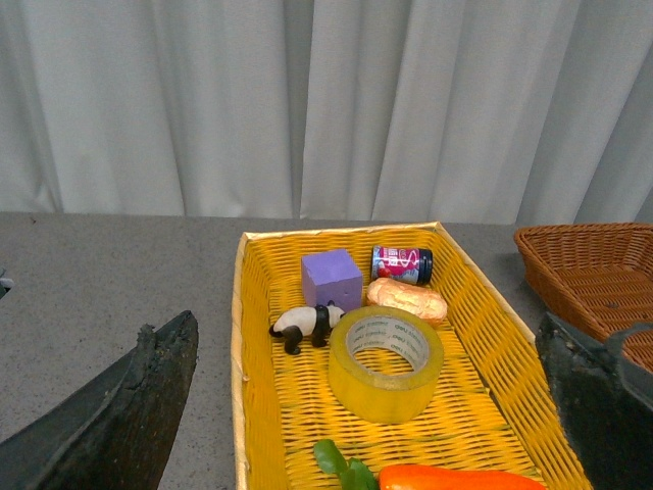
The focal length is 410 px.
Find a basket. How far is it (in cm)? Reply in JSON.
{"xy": [491, 418], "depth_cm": 39.0}
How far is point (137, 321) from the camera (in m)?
0.481
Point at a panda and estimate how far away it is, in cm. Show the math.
Position in the image: (300, 322)
Edge pixels: (275, 337), (339, 317)
Apparent span = √((339 - 275)² + (337 - 317)²) = 67 px
Real span ≈ 7.5 cm
Distance from the camera = focal length × real span / apparent span = 410 × 7.5 / 67 = 45.9 cm
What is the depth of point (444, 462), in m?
0.352
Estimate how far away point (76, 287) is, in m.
0.526
